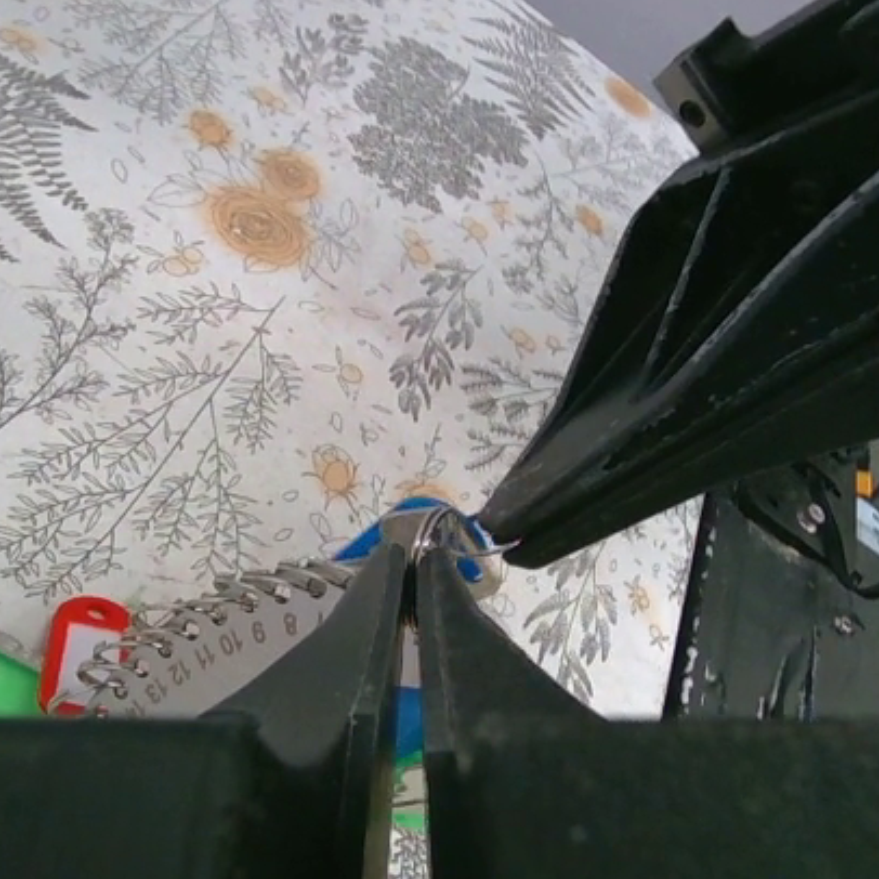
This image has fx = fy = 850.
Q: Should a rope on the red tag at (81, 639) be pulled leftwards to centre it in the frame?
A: No.
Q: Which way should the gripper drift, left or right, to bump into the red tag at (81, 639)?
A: Left.
